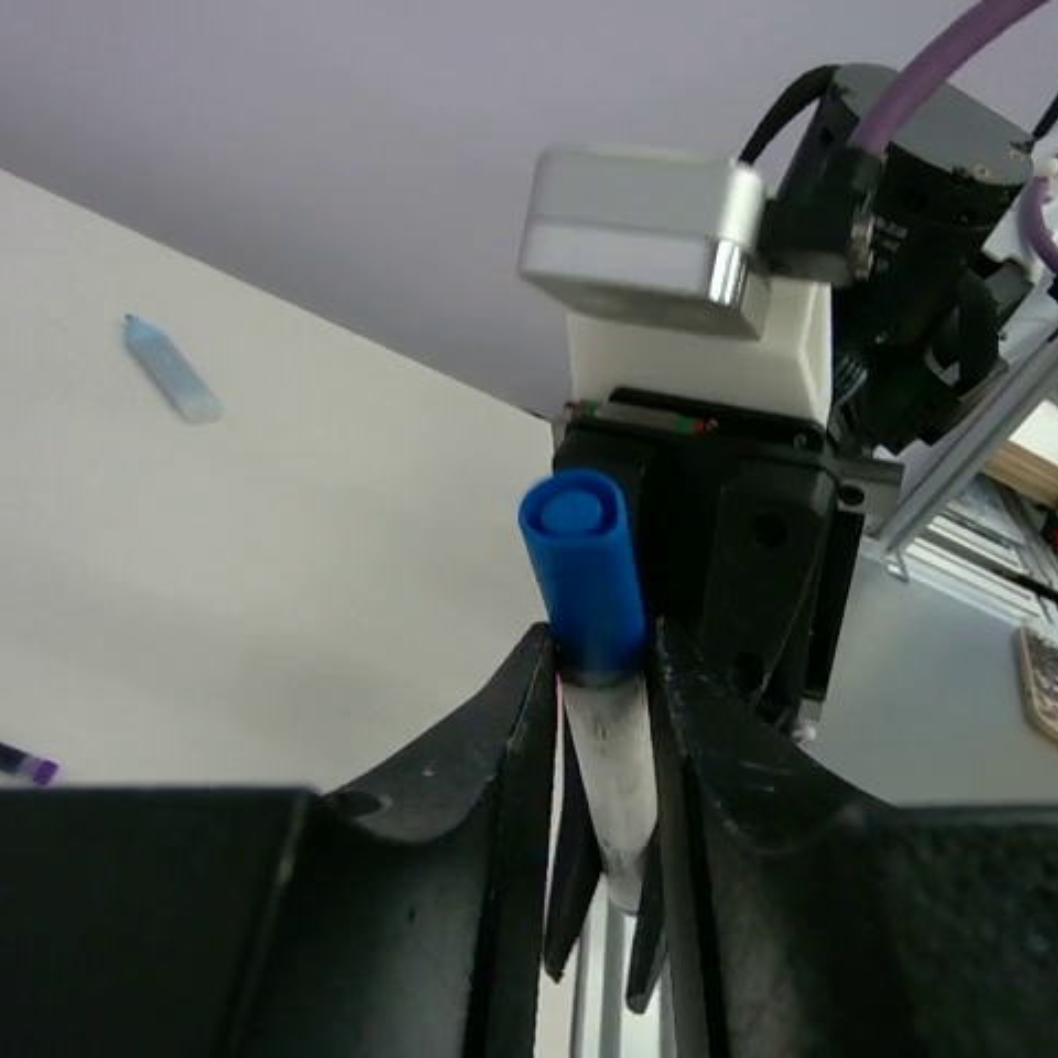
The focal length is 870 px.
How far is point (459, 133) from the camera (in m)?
0.668
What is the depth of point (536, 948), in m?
0.106
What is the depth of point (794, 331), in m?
0.172
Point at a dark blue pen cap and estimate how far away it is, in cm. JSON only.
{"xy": [576, 527], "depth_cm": 12.1}
